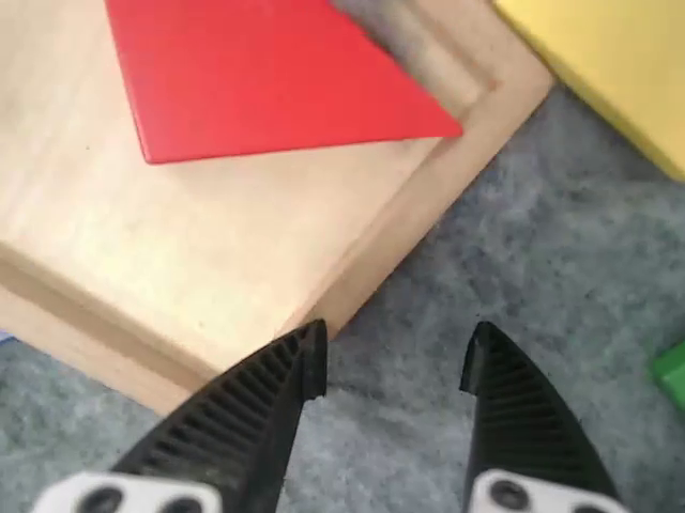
[request] Is the spot at (248, 92) less than 200 millimetres away from where the picture was taken? True or false?
[reply] True.
[request] The spot at (487, 477) or the spot at (474, 79): which one is nearer the camera?
[reply] spot at (487, 477)
[request] Give me the range from the camera to the spot at (177, 230). Measure in millimeters.
[reply] 121
[request] Which is nearest the camera out of the spot at (405, 398) and the spot at (637, 27)?
[reply] spot at (637, 27)
[request] distance from camera to the spot at (419, 254) (millimeters)?
[reply] 123
